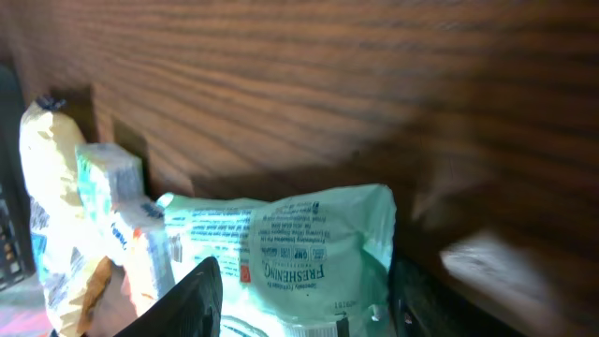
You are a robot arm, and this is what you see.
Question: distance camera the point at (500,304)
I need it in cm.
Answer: 7.8 cm

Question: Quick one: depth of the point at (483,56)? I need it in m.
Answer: 0.069 m

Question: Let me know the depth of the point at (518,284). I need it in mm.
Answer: 75 mm

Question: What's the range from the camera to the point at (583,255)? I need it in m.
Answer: 0.065 m

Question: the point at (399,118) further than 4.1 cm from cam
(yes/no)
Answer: Yes

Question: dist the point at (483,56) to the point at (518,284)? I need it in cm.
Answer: 5.6 cm

